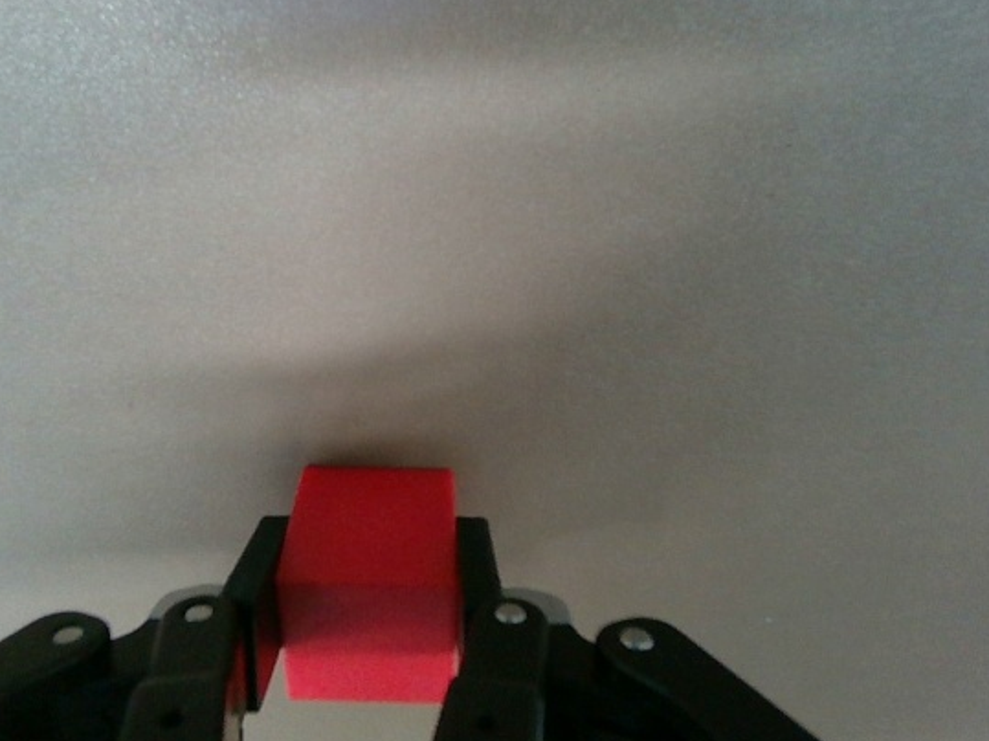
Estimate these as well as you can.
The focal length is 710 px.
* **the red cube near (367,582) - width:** 34 mm
